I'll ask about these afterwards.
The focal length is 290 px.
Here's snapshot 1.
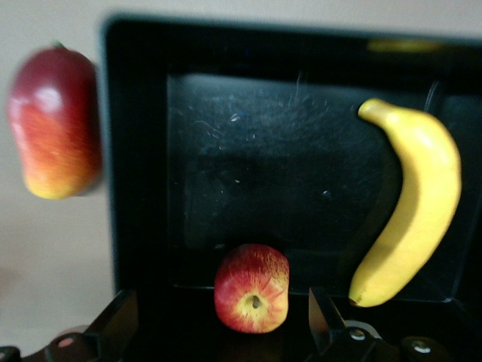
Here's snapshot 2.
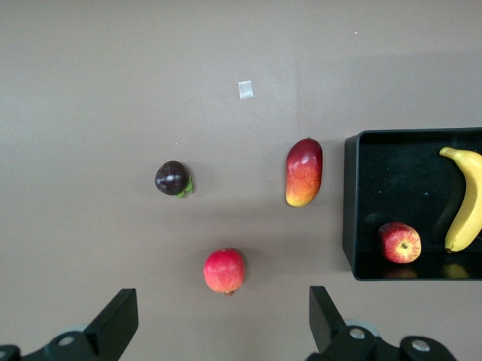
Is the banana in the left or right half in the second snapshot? right
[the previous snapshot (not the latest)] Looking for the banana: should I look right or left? right
